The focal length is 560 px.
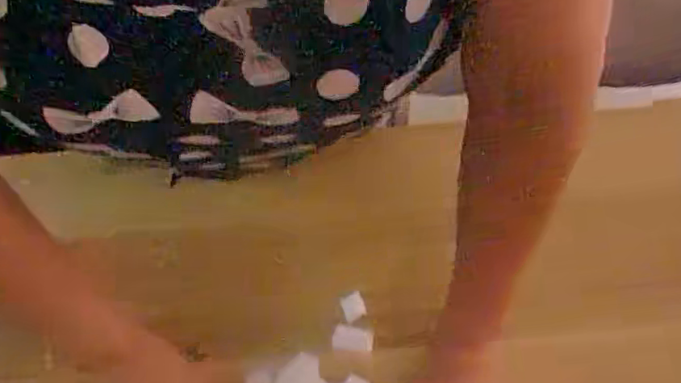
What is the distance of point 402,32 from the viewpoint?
0.948 feet

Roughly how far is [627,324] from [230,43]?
391 millimetres

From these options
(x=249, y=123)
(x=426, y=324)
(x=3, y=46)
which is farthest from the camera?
(x=426, y=324)

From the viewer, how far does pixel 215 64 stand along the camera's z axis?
288mm

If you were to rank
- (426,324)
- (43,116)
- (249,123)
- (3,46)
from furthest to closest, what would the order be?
1. (426,324)
2. (249,123)
3. (43,116)
4. (3,46)

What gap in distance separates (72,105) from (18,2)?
5.8 cm

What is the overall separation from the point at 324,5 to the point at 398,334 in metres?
0.346

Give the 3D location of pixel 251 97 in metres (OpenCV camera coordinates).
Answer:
(-0.049, -0.052, 0.308)

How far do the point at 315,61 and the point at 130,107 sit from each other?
10.0 cm

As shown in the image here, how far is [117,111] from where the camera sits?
0.959 feet

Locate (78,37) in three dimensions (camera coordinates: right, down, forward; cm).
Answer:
(-12.2, -7.2, 25.8)

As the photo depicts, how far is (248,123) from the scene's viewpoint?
0.328m

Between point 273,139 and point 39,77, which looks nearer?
point 39,77

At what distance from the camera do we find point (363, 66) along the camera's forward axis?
29.8 cm

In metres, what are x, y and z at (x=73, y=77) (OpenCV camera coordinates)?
(-0.130, -0.056, 0.271)

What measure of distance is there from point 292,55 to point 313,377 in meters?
0.346

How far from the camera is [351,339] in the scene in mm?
539

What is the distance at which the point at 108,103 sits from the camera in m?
0.287

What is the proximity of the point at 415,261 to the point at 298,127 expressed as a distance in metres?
0.236

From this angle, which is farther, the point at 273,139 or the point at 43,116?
the point at 273,139

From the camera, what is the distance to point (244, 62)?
291 millimetres

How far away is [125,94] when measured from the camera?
28.6 centimetres

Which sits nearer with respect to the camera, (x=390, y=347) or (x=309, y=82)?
(x=309, y=82)
